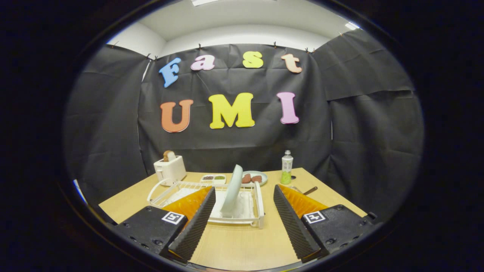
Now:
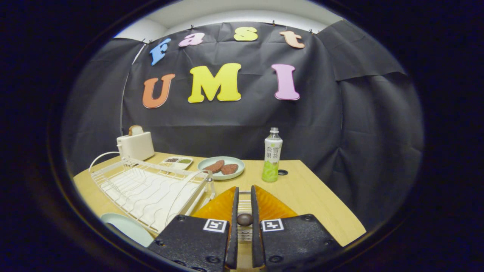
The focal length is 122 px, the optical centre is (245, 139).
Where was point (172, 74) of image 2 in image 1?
[190, 100]
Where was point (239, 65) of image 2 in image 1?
[251, 95]
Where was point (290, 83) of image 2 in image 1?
[292, 109]
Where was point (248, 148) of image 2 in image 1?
[262, 163]
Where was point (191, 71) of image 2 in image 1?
[210, 99]
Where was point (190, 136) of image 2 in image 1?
[214, 156]
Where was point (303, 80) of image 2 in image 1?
[301, 105]
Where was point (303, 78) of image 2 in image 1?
[301, 103]
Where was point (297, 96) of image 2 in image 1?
[297, 120]
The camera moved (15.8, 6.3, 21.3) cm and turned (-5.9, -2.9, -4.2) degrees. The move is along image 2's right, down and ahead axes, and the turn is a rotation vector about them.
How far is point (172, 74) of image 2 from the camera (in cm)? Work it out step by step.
Same point in image 1: (190, 100)
Lens distortion: too large to triangulate
Depth by eye ≈ 65.0 cm
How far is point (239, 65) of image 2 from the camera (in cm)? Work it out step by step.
Same point in image 1: (251, 95)
Lens distortion: too large to triangulate
Depth by eye ≈ 65.2 cm
